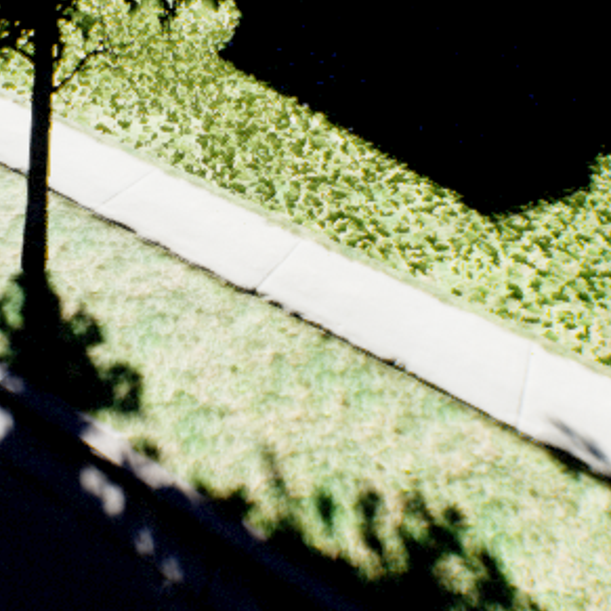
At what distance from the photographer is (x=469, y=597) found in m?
4.43

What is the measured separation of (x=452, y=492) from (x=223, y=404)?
1.61 metres

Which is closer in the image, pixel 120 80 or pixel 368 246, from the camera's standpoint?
pixel 368 246

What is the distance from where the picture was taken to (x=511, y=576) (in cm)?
464

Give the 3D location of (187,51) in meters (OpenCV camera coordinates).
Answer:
(-1.84, -3.98, 9.94)

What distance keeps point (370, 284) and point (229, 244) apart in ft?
4.46

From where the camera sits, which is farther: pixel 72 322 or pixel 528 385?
pixel 528 385

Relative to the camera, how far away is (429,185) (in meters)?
8.55

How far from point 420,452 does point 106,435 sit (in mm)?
2200

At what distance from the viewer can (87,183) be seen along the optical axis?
650 centimetres

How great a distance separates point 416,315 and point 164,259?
2304mm

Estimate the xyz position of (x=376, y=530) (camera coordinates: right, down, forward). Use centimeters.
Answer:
(38, 134, 455)

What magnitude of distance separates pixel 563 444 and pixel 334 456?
1.87 meters

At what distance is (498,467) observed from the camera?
5.28 m

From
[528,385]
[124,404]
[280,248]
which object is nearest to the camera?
[124,404]

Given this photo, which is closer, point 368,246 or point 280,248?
point 280,248

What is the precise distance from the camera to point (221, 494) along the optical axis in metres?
4.37

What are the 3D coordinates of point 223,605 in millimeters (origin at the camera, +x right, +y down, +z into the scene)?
(-496, 1625, 4002)

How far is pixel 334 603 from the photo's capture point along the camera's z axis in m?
4.11

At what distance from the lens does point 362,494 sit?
15.5 ft

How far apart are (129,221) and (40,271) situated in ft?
3.78

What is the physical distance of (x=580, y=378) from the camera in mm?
6359

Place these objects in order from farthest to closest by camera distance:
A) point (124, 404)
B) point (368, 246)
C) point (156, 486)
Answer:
1. point (368, 246)
2. point (124, 404)
3. point (156, 486)
